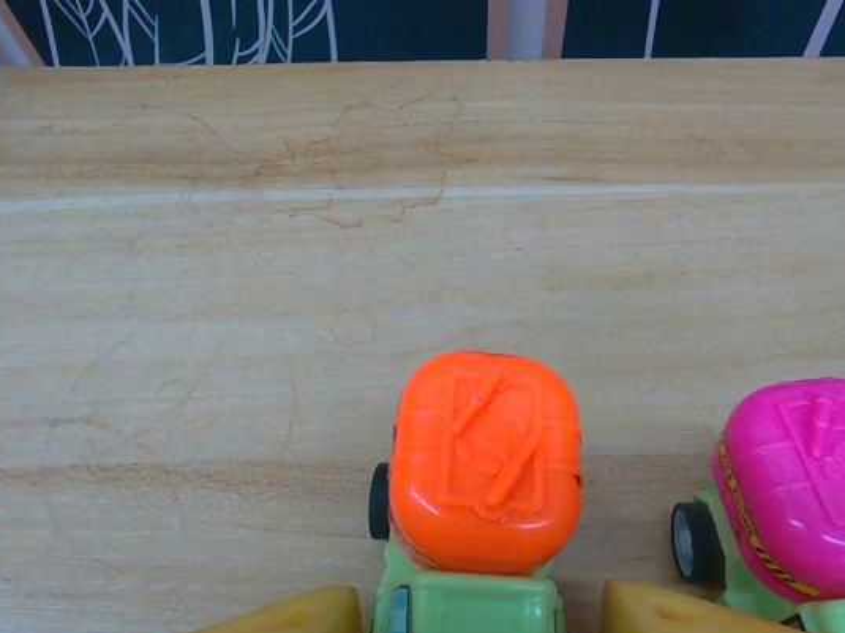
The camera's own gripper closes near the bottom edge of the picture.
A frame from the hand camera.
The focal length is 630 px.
Operator: To point directly at the orange-topped truck at x=484, y=474, which way does the arm need to shift in the wrist camera view, upward or downward?
Robot: up
